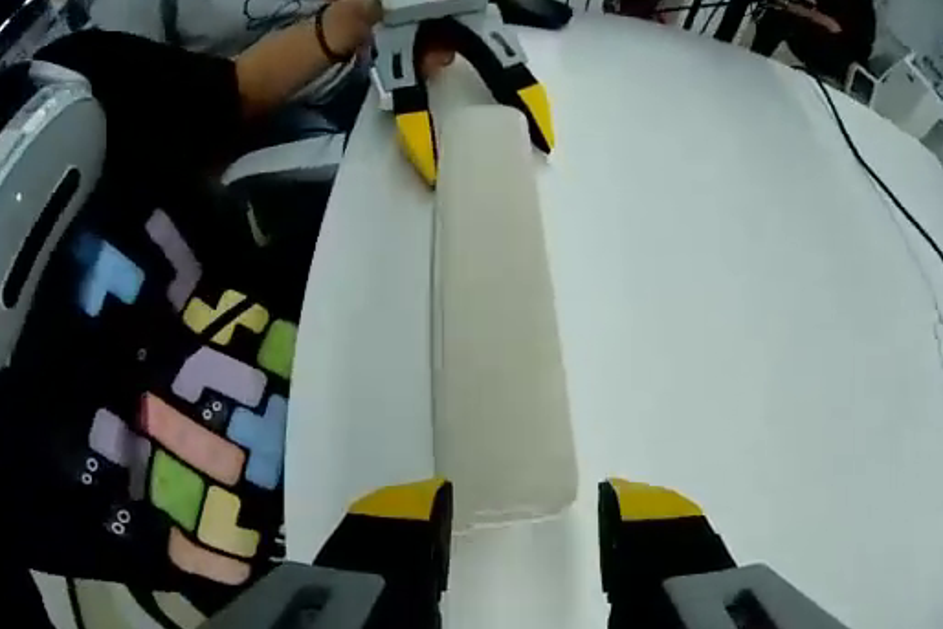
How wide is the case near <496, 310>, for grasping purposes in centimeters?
6 cm
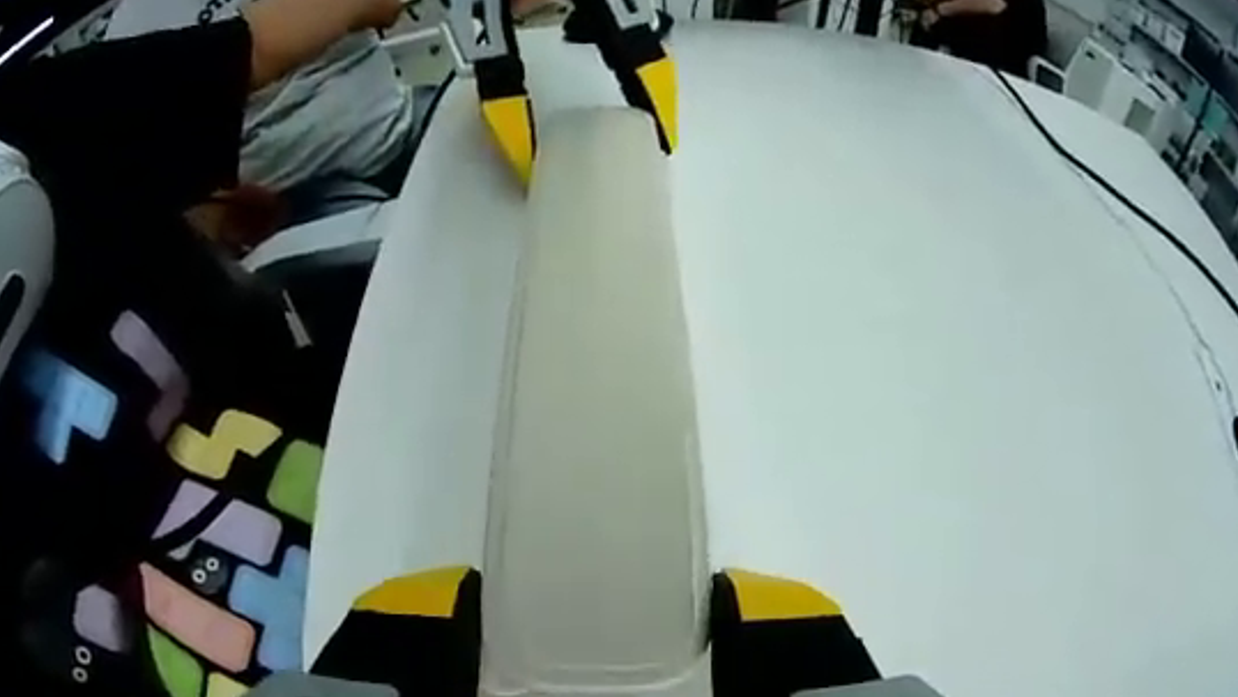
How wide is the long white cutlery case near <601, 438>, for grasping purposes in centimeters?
5 cm
